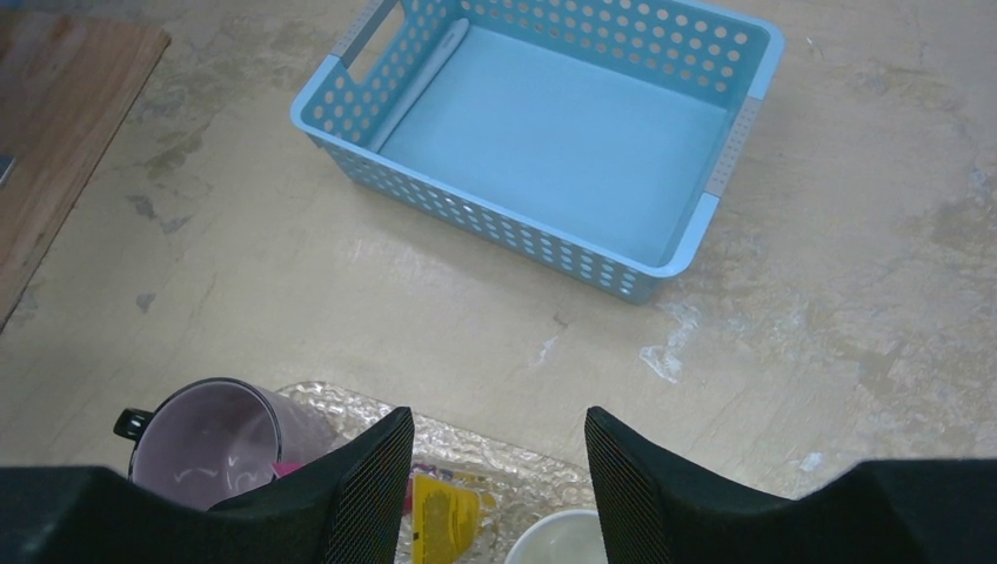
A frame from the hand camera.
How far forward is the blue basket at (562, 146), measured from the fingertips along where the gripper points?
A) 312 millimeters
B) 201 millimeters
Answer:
A
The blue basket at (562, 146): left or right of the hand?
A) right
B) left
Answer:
A
